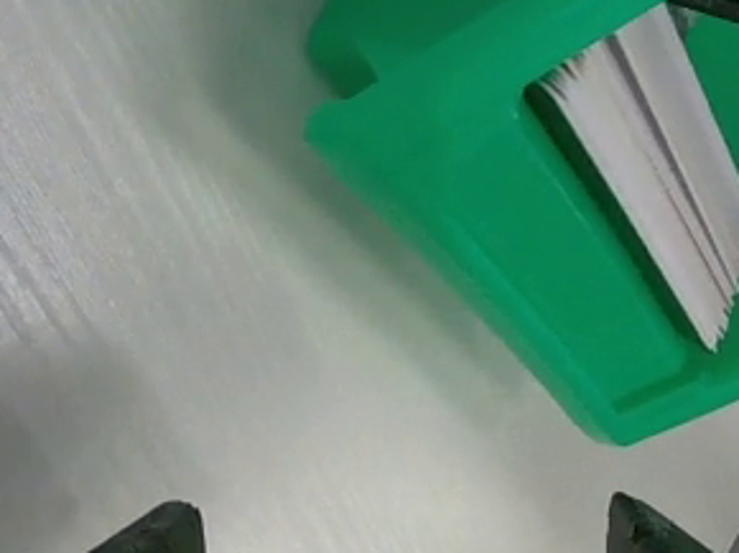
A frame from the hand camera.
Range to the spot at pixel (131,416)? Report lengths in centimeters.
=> Approx. 15.9 cm.
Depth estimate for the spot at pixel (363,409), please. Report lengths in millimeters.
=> Approx. 203 mm.
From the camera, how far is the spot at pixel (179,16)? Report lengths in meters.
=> Approx. 0.159 m.
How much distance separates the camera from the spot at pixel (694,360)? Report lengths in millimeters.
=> Approx. 209 mm.
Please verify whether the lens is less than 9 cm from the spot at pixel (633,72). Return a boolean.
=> False
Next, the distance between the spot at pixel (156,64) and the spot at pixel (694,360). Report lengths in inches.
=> Approx. 4.9 in.
